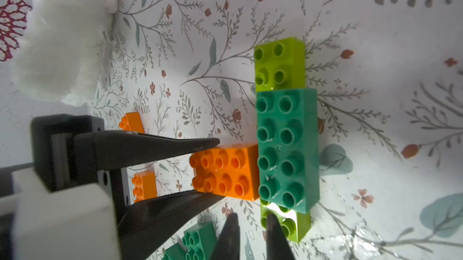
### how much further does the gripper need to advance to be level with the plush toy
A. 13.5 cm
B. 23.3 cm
B

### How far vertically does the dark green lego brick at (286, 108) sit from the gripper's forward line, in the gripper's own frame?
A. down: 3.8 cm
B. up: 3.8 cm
B

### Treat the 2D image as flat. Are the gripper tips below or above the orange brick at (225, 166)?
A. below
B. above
A

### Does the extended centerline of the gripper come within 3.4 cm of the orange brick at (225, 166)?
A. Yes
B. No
A

